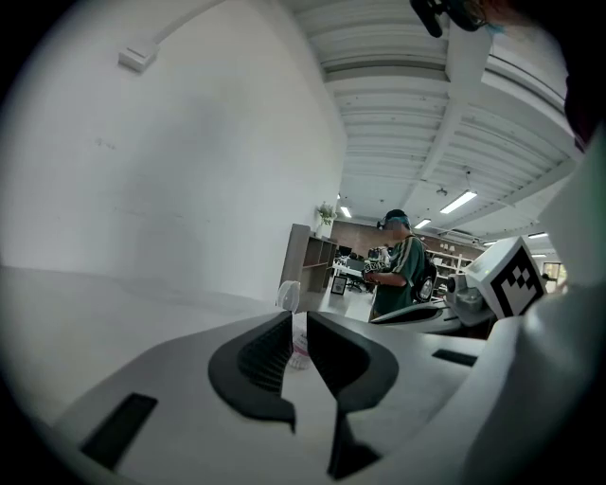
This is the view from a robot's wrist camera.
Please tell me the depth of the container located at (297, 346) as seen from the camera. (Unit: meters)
roughly 0.171 m
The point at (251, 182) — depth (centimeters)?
roughly 57.3 cm
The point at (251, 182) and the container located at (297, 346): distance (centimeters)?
roughly 60.9 cm
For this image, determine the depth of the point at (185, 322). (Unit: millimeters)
roughly 201 mm
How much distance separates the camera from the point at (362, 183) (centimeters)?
roughly 330.7 cm
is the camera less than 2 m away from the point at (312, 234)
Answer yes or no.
yes
